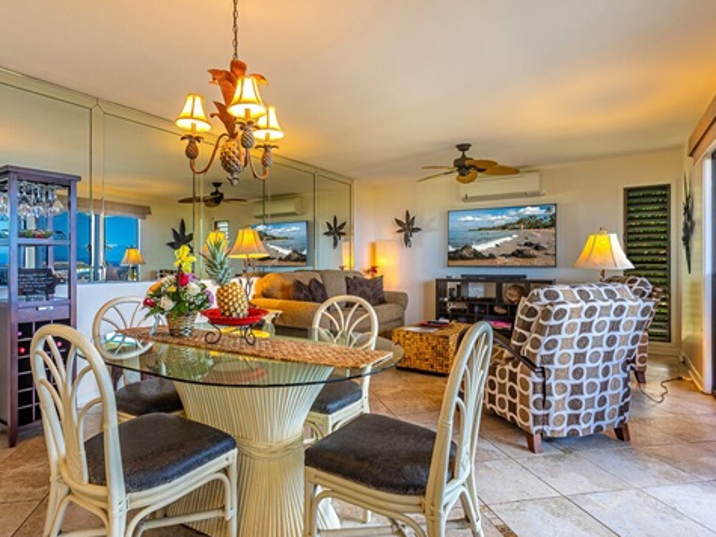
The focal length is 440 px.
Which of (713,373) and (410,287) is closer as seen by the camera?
(713,373)

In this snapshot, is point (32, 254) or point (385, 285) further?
point (385, 285)

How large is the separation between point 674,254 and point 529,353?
13.3 feet

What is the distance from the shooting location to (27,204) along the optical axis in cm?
275

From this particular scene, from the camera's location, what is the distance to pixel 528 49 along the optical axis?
9.17 feet

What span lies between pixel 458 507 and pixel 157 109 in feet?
12.1

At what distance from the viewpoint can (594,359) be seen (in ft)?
9.14

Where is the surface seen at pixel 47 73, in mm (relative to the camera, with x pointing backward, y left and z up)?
(-2878, 2154, 1353)

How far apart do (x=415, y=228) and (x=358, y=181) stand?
118 centimetres

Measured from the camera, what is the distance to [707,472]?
8.34ft

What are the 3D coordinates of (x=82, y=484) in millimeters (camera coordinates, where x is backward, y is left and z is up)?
(-1321, 869, -680)

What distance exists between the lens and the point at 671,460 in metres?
2.68

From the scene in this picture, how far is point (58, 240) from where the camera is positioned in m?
2.83

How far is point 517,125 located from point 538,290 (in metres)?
2.30

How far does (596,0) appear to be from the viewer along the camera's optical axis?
231 cm

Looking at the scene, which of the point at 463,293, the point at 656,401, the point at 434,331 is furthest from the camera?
the point at 463,293

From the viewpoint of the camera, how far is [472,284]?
6610 mm

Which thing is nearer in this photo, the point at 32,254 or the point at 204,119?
the point at 204,119

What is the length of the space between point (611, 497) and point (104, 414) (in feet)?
7.57

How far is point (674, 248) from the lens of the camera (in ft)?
18.5

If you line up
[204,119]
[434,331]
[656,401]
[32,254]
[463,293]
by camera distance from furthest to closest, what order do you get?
[463,293], [434,331], [656,401], [32,254], [204,119]

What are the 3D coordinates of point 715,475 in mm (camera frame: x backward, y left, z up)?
(-2508, -1872, -1094)

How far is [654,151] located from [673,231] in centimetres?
98
